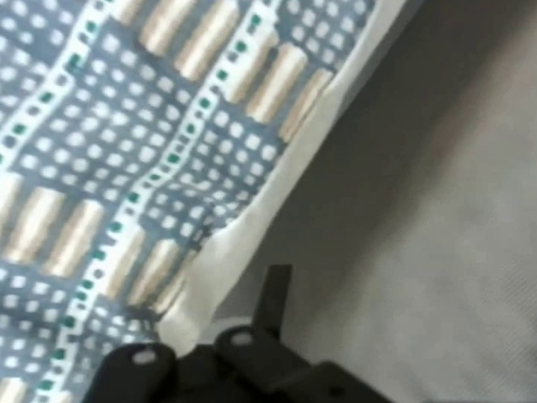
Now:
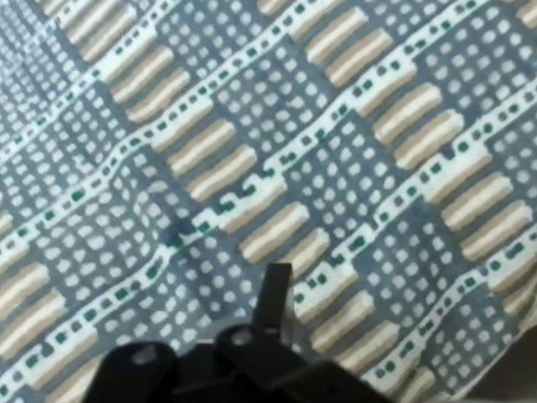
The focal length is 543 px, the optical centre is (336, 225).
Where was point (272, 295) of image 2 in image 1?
on the gripper
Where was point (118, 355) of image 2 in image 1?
on the gripper
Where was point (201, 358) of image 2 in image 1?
on the gripper
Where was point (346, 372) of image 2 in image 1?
on the gripper
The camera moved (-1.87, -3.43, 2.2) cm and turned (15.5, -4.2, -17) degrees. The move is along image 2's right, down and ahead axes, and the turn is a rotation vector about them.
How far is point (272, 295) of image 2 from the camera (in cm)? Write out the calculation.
Match in image 1: it moves with the camera, so can't triangulate
Depth by eye ≈ 13.7 cm
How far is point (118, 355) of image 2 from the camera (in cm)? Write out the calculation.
Match in image 1: it moves with the camera, so can't triangulate
Depth by eye ≈ 10.7 cm
